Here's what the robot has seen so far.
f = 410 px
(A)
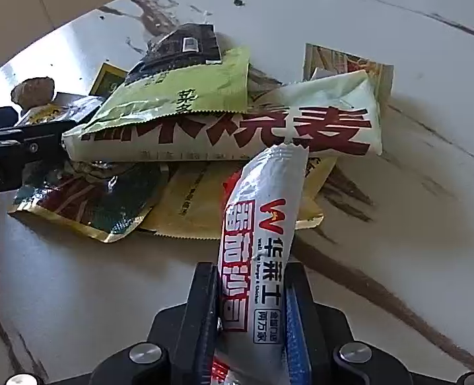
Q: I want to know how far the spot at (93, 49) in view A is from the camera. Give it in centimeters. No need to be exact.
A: 31
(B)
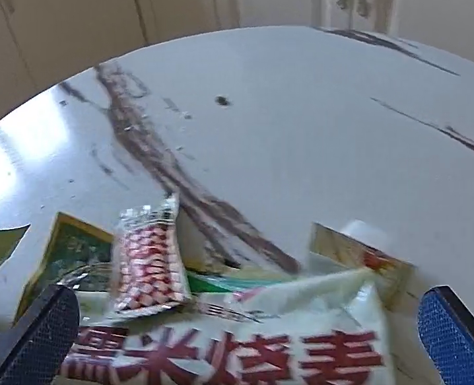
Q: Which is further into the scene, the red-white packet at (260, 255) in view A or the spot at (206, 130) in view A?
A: spot at (206, 130) in view A
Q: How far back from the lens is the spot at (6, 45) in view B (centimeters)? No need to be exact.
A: 100
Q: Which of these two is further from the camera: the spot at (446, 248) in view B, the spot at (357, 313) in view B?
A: spot at (446, 248) in view B
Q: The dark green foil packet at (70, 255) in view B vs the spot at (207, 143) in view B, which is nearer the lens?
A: dark green foil packet at (70, 255) in view B
